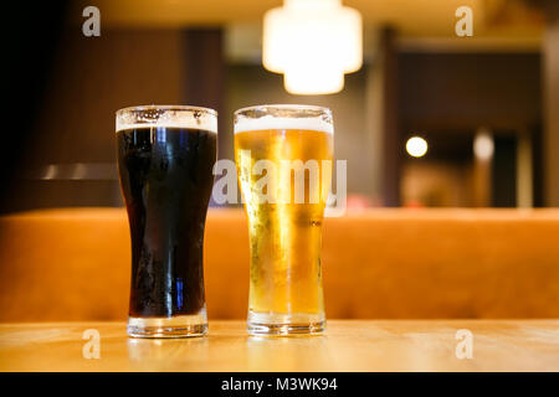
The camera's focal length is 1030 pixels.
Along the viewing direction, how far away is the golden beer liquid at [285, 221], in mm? About 829 mm from the camera.
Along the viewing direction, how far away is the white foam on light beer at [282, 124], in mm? About 826 mm from the camera.
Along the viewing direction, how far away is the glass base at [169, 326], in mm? About 809 mm from the camera.
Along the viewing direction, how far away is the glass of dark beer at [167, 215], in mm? About 818 mm from the camera.
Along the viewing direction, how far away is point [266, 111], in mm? About 824 mm from the camera.
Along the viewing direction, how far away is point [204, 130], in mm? About 832 mm from the camera.
